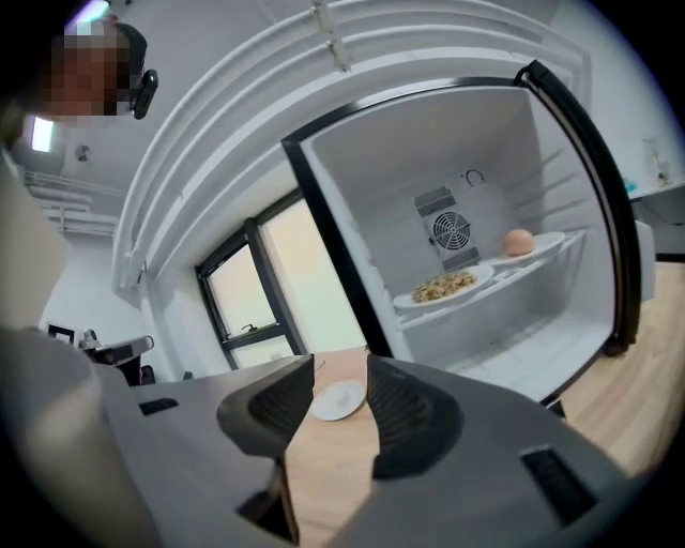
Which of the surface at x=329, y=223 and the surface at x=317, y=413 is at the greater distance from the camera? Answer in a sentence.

Between the surface at x=317, y=413 and the surface at x=329, y=223, the one that lies farther from the camera is the surface at x=317, y=413.

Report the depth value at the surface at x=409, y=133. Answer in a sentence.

From where the picture was taken, the surface at x=409, y=133 is about 6.7 inches away.

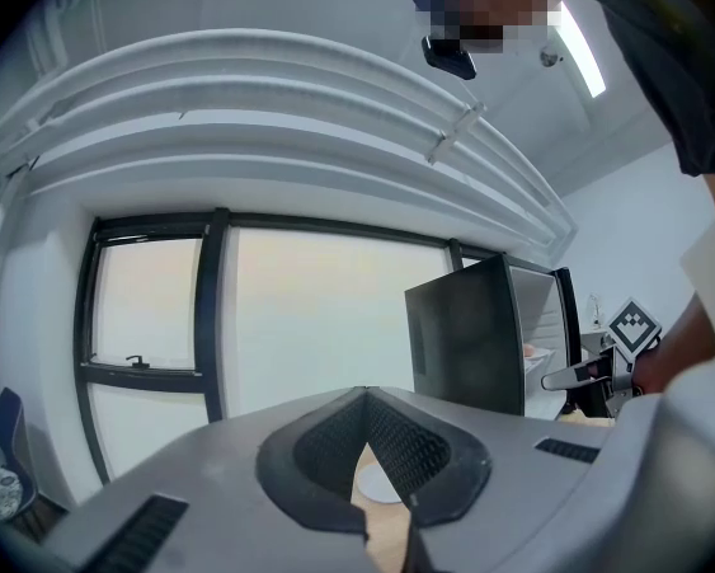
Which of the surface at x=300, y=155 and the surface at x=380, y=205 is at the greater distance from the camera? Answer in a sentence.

Between the surface at x=380, y=205 and the surface at x=300, y=155, the one that lies farther from the camera is the surface at x=380, y=205.

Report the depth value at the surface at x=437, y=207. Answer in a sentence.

From where the picture was taken, the surface at x=437, y=207 is about 45.4 inches away.

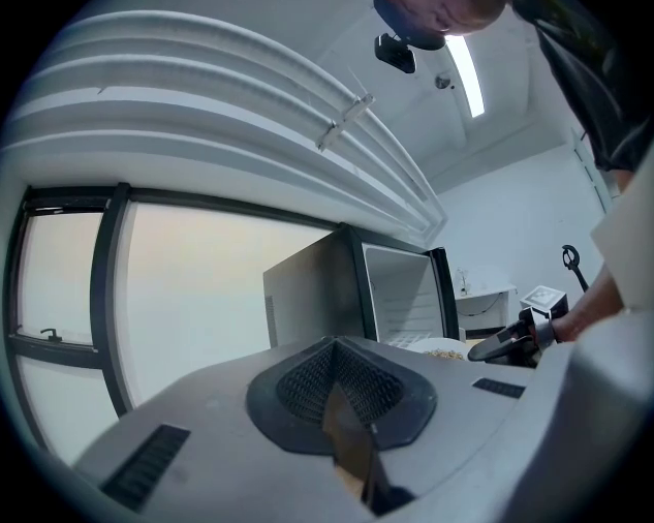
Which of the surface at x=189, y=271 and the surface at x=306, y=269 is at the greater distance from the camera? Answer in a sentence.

Between the surface at x=306, y=269 and the surface at x=189, y=271, the one that lies farther from the camera is the surface at x=189, y=271.

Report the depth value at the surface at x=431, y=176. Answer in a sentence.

From where the picture was taken, the surface at x=431, y=176 is about 93.0 inches away.

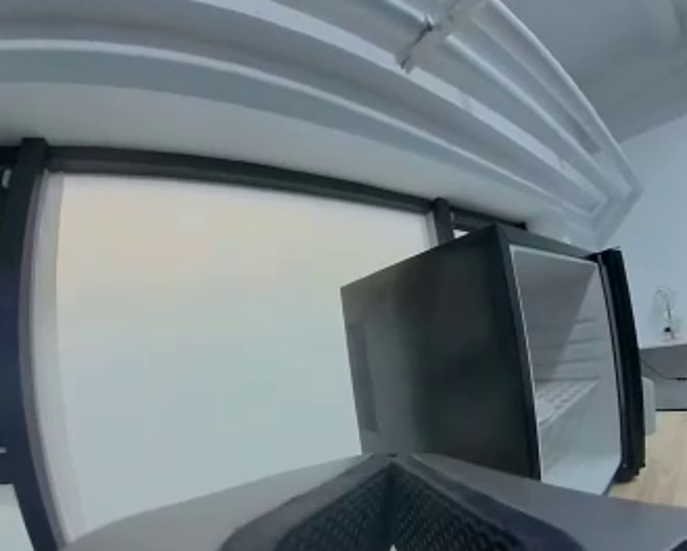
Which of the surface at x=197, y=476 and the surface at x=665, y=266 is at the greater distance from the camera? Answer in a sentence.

Between the surface at x=665, y=266 and the surface at x=197, y=476, the one that lies farther from the camera is the surface at x=665, y=266.

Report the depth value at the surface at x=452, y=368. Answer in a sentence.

From where the picture was taken, the surface at x=452, y=368 is about 14.2 inches away.

